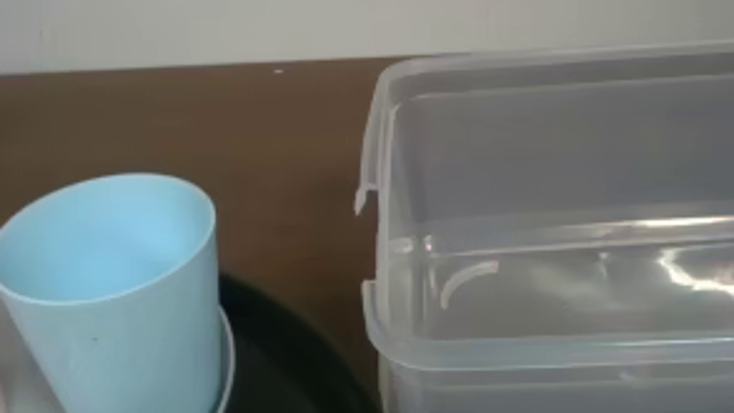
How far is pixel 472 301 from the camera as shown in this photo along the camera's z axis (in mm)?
367

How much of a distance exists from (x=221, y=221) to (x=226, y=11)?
0.762 feet

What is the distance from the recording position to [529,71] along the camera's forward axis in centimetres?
34.5

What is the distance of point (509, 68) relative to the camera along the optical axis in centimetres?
34.5

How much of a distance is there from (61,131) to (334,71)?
199 mm

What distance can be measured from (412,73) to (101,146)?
0.921 feet

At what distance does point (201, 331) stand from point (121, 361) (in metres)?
0.030

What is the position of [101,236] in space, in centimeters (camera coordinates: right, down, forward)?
(-10.2, 1.1, 31.8)

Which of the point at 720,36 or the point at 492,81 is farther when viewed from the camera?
the point at 720,36

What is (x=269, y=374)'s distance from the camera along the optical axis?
0.339 meters

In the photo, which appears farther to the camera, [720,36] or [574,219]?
[720,36]

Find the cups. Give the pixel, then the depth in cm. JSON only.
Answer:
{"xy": [111, 301], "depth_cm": 25.5}

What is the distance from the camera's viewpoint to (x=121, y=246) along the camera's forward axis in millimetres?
321

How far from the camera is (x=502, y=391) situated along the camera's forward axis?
8.03 inches

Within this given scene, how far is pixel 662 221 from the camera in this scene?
1.265ft

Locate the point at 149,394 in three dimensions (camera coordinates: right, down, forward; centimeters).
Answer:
(-7.5, 6.4, 28.7)

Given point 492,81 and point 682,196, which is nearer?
point 492,81

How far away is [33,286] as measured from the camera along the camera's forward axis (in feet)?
0.977
